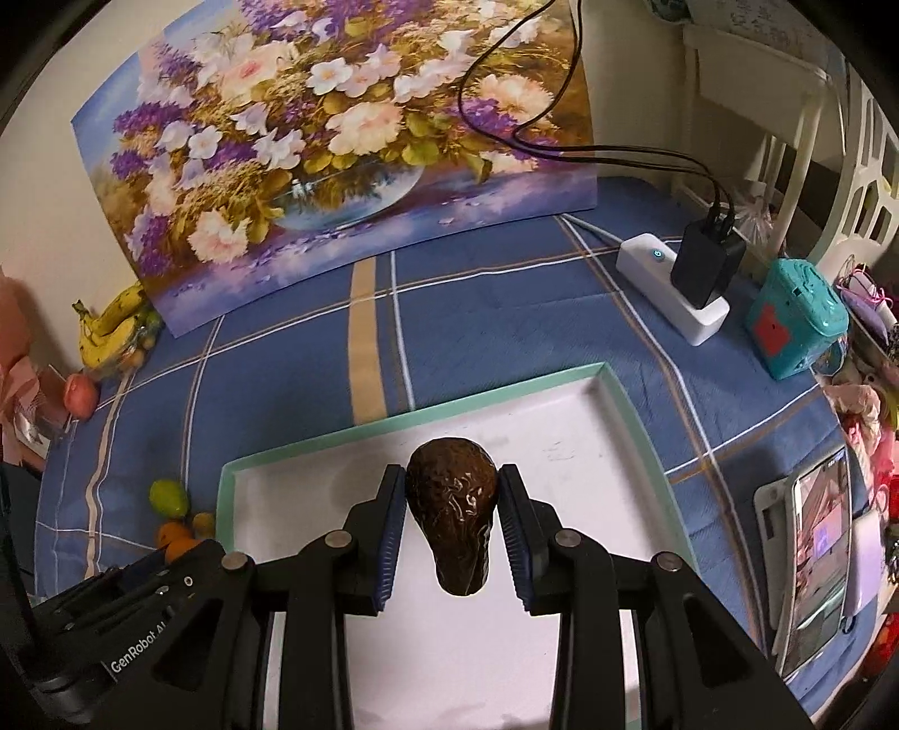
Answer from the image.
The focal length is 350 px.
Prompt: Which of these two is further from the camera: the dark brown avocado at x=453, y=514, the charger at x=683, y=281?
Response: The charger

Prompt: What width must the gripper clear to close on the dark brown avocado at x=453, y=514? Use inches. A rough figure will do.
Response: 1 inch

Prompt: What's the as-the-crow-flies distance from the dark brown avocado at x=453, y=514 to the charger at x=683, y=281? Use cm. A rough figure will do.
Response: 26 centimeters

